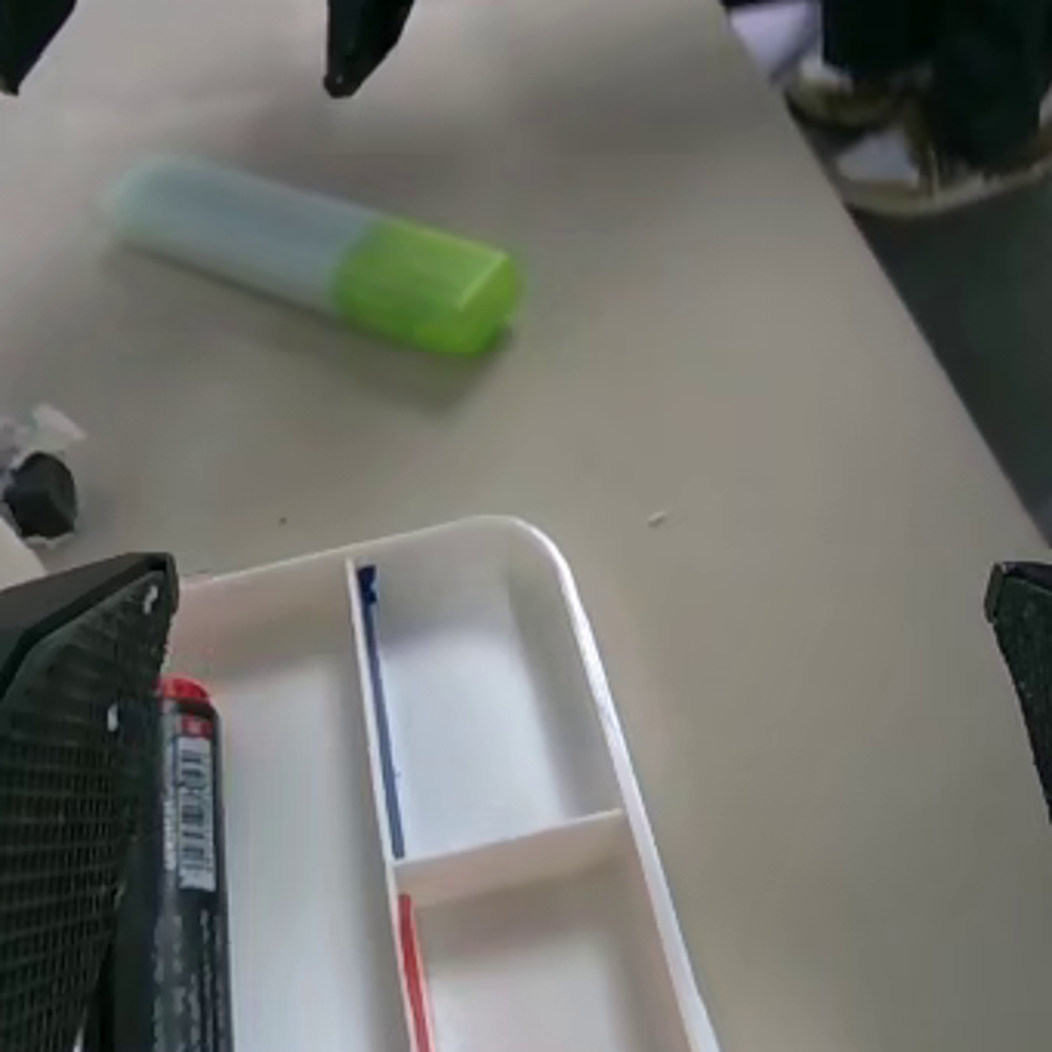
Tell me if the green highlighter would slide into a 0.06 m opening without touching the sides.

Yes

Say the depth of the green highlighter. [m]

About 0.253 m

